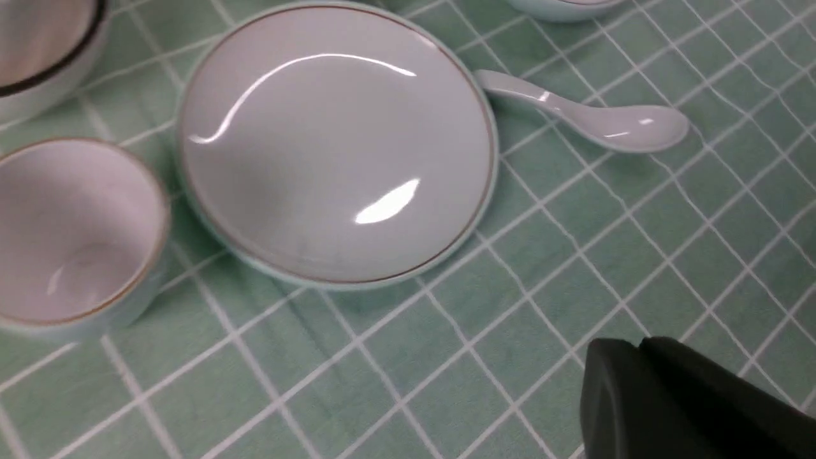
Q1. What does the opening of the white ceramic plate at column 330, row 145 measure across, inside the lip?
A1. 16.5 cm

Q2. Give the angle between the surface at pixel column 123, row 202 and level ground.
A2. 85°

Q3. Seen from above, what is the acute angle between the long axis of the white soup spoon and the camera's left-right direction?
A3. 8°

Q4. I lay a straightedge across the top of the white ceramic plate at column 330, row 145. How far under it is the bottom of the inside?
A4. 1.5 cm

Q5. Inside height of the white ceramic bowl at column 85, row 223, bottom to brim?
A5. 6.9 cm

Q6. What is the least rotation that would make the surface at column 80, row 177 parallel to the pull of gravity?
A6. 4°

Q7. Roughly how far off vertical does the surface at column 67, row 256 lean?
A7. 86°

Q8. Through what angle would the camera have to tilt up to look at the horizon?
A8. 63°

